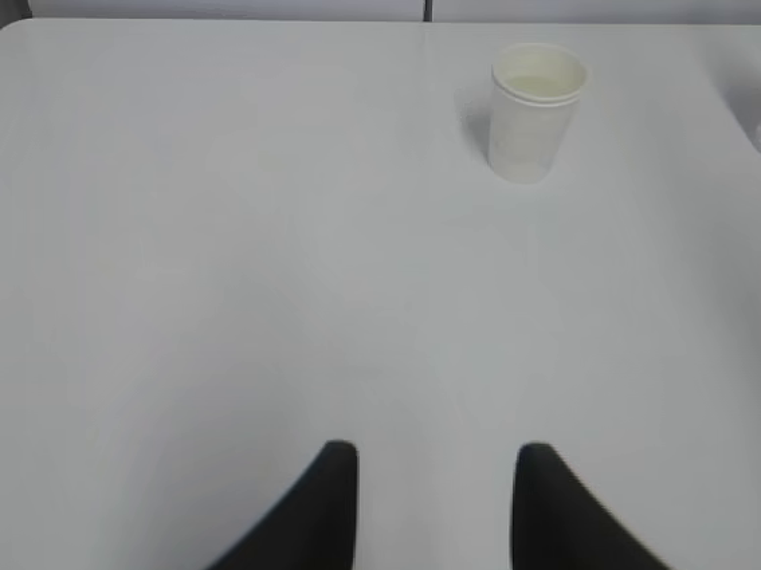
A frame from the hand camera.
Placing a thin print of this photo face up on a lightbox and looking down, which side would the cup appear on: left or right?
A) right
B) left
A
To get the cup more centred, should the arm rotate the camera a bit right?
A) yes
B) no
A
